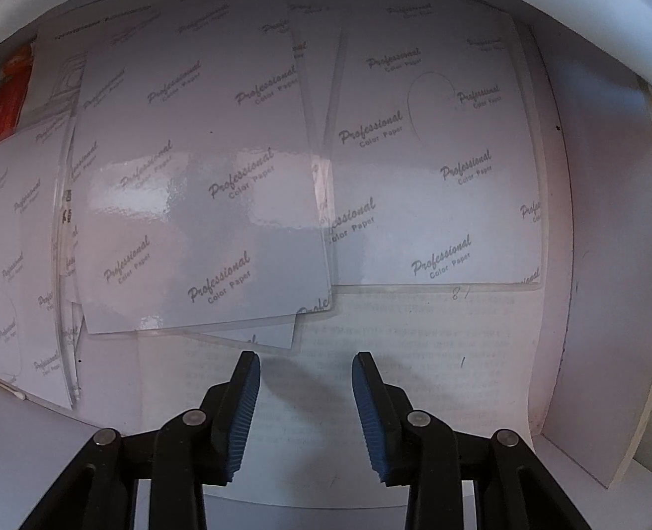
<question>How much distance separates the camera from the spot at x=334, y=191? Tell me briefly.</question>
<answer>Estimated at 140 mm.</answer>
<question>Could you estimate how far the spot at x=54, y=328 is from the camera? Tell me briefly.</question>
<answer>Roughly 134 mm from the viewpoint.</answer>
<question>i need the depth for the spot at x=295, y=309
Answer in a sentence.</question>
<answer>I'd say 140 mm.</answer>
